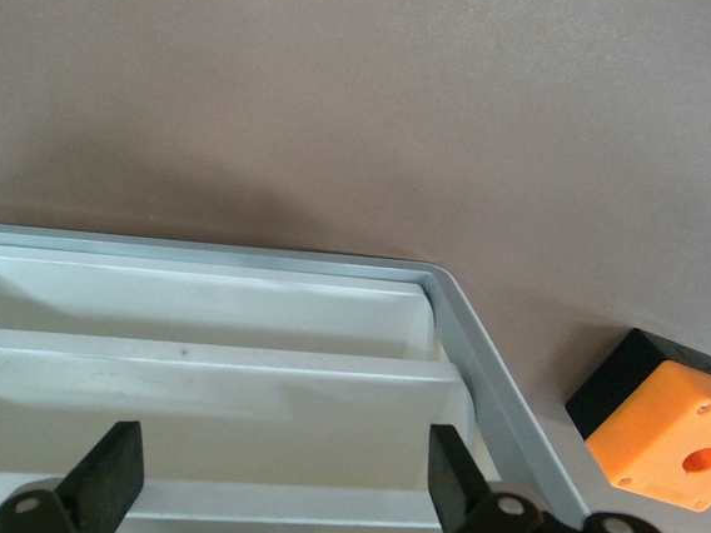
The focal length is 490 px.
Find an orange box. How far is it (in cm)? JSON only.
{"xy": [654, 444], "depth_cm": 27.4}
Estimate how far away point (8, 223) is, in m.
0.265
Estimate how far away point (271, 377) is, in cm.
20.0
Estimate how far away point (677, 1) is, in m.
0.218
